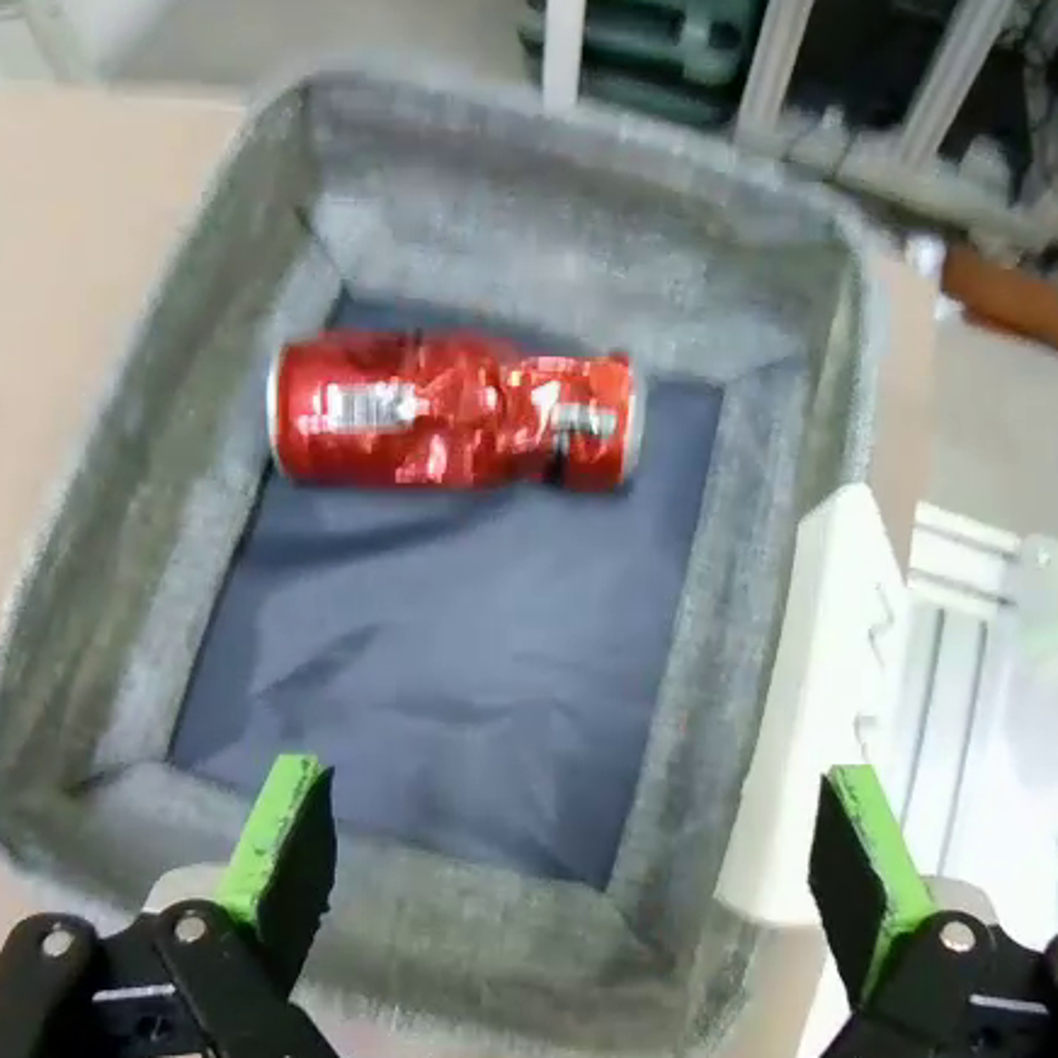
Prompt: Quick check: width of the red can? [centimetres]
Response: 5.6 centimeters or so.

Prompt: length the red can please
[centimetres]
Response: I'd say 12.9 centimeters.

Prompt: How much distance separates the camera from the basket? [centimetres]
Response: Estimated at 24.9 centimeters.

